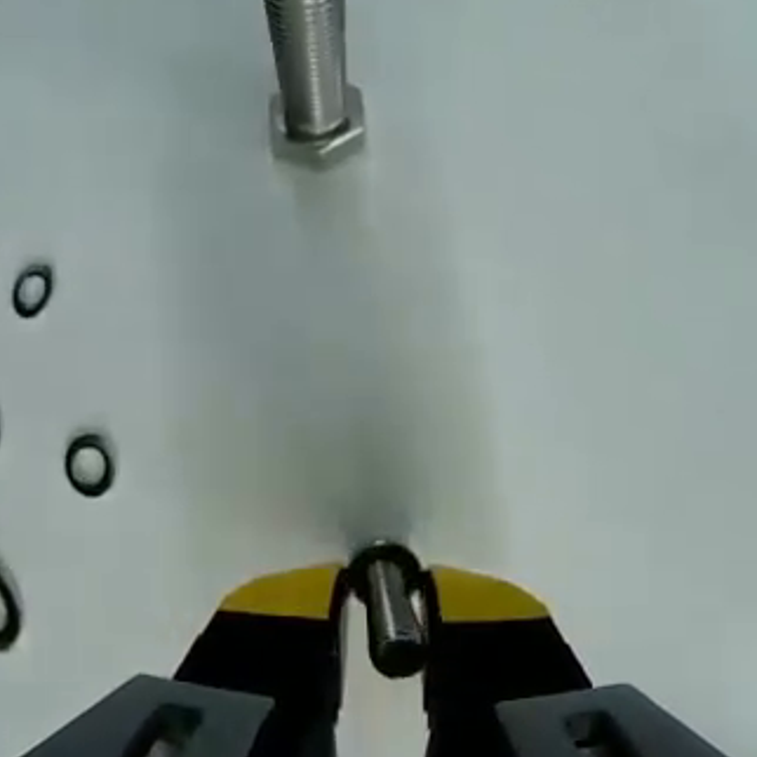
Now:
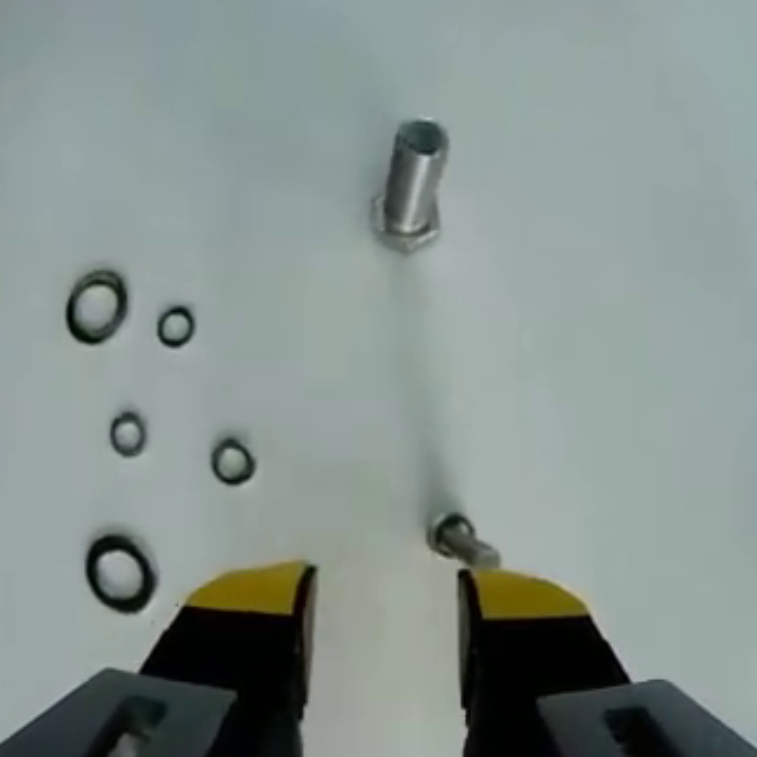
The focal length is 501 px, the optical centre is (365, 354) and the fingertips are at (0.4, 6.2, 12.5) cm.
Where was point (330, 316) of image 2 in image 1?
[215, 258]
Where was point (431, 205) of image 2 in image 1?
[346, 94]
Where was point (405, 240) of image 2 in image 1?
[315, 146]
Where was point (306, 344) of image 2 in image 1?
[183, 298]
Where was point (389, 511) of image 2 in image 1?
[293, 513]
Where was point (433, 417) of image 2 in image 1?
[349, 383]
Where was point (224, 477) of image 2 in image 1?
[80, 485]
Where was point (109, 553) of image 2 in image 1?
out of view
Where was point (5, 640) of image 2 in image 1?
out of view
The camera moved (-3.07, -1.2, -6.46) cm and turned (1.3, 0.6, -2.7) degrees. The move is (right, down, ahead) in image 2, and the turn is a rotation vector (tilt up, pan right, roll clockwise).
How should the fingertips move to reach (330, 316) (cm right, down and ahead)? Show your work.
Match in image 1: (215, 258)
Lens distortion: small
With the camera's turn undone = (215, 258) rotated by (-1.3, -0.6, 2.7) degrees = (214, 262)
Disparity in x = 214 - 330 = -116 px
Pixels from centre = 214 - 365 = -151 px
Depth = (focal length × move right - pixels from centre × move ahead) / disparity = (501 × (-3.07) - (-151) × (-6.46)) / (-116) = (-1538.07 - 975.46) / (-116) = -2513.53 / (-116) = 21.7 cm
Right of the camera = (x - centre x) × depth / focal length = (330 - 365) × 21.7 / 501 = -1.5 cm
Down from the camera = (y - centre y) × depth / focal length = (316 - 354) × 21.7 / 501 = -1.6 cm
From the fingertips = (right, down, depth) - fingertips = (-1.5, -1.6, 21.7) - (0.4, 6.2, 12.5) = (-1.9, -7.8, 9.2) cm
Would closing now pinch that exact spot? no
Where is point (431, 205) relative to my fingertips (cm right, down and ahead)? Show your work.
Match in image 1: (346, 94)
Lens distortion: too large to triangulate
Estimated depth ≈ 19.1 cm
Right of the camera ≈ 2.6 cm
Down from the camera ≈ -5.9 cm
From the fingertips = (right, down, depth) - fingertips = (2.6, -5.9, 19.1) - (0.4, 6.2, 12.5) = (2.2, -12.1, 6.6) cm
Would closing now pinch that exact spot? no
